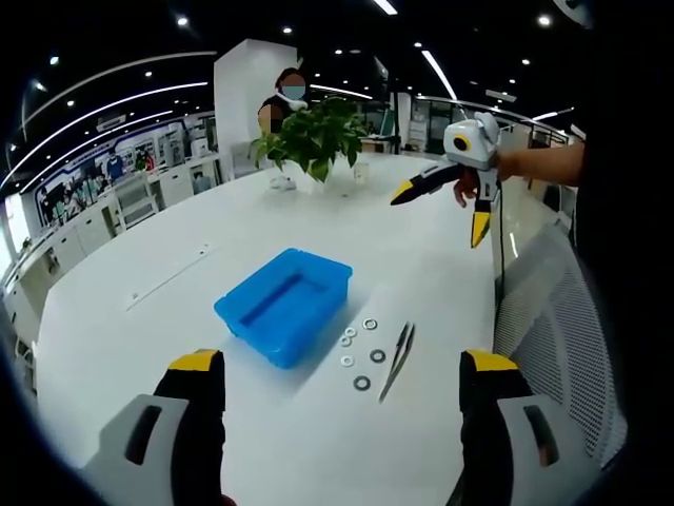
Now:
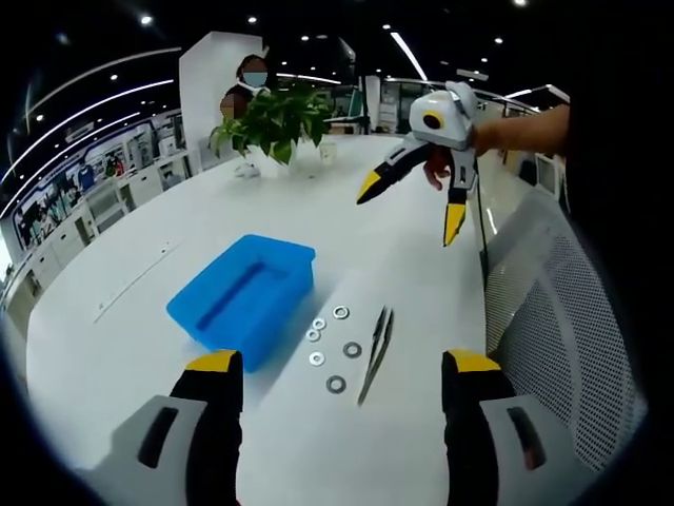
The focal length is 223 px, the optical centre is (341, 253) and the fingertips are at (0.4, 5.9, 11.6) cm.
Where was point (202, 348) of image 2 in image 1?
[244, 344]
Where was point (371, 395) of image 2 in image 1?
[391, 395]
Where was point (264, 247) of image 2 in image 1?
[305, 261]
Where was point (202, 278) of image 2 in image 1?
[248, 284]
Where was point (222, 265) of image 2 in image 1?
[266, 273]
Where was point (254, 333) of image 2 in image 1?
[294, 335]
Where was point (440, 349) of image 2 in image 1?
[458, 352]
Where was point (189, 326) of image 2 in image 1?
[233, 324]
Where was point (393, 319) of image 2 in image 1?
[414, 333]
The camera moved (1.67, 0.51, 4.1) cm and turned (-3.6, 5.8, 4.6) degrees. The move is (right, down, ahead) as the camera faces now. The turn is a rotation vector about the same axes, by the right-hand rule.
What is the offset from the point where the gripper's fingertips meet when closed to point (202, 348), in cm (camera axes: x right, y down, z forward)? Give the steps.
In image 1: (244, 344)
Lens distortion: too large to triangulate
Depth ≈ 20.8 cm
Right of the camera ≈ -16.5 cm
Down from the camera ≈ 11.3 cm
From the fingertips = (right, down, depth) - fingertips = (-16.5, 11.3, 20.8) - (0.4, 5.9, 11.6) = (-16.9, 5.4, 9.2) cm
Would closing now pinch that exact spot? no
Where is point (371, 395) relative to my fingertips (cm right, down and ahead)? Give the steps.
In image 1: (391, 395)
Lens distortion: too large to triangulate
Depth ≈ 17.5 cm
Right of the camera ≈ 2.8 cm
Down from the camera ≈ 13.3 cm
From the fingertips = (right, down, depth) - fingertips = (2.8, 13.3, 17.5) - (0.4, 5.9, 11.6) = (2.4, 7.4, 5.9) cm
Would closing now pinch that exact spot? no
